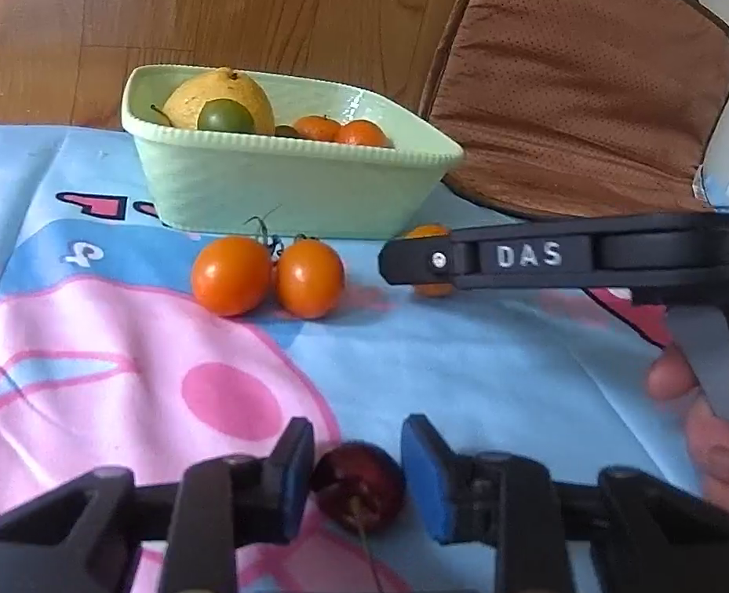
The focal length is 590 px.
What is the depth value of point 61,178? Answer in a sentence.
It's roughly 28.5cm from the lens.
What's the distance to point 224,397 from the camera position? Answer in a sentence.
I'd say 18.2cm.
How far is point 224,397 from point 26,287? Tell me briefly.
About 9.6cm.
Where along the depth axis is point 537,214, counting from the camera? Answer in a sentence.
The depth is 38.4cm.
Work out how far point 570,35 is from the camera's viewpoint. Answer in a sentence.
I'd estimate 46.3cm.
